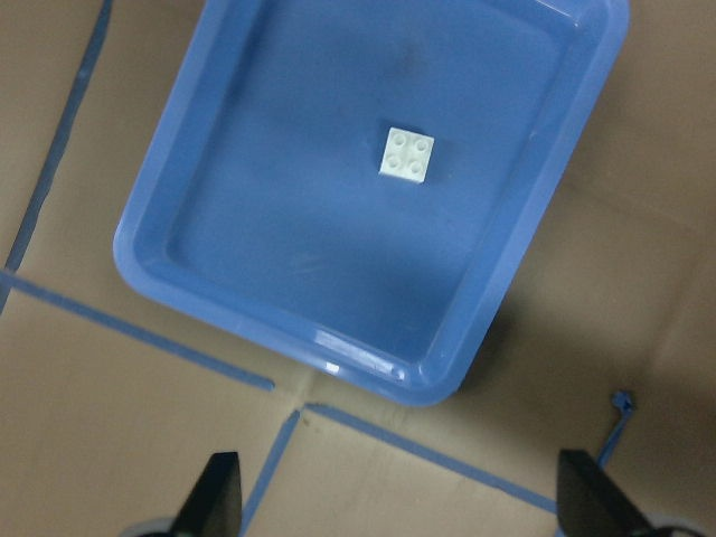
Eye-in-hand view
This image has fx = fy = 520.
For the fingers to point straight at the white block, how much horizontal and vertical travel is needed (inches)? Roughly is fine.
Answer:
Right by 1 in, up by 4 in
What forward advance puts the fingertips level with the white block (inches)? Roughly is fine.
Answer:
9 in
